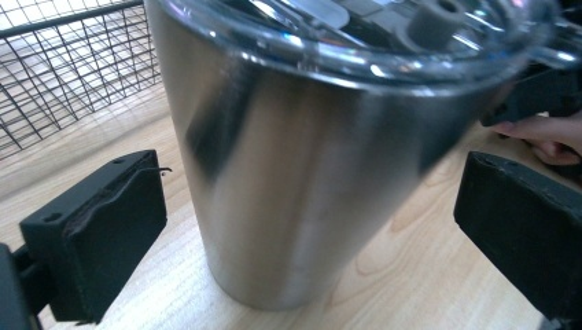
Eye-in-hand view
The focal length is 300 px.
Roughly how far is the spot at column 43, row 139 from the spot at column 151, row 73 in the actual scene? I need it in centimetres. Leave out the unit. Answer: 10.4
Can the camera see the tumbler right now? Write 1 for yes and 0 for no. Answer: 1
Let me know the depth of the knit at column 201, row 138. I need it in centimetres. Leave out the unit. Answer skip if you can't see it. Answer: skip
